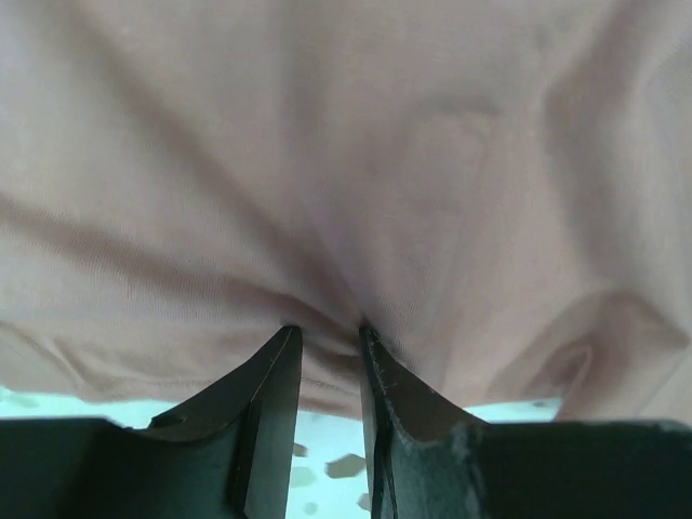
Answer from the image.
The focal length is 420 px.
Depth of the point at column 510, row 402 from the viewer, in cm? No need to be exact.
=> I'd estimate 17 cm.
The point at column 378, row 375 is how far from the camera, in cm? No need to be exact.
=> Close to 10 cm.
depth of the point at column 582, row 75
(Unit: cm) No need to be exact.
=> It's 11 cm away.
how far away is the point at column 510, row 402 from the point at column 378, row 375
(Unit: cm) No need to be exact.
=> About 10 cm apart.
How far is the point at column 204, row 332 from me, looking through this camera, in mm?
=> Close to 151 mm.
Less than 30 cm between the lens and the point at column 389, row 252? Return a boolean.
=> true
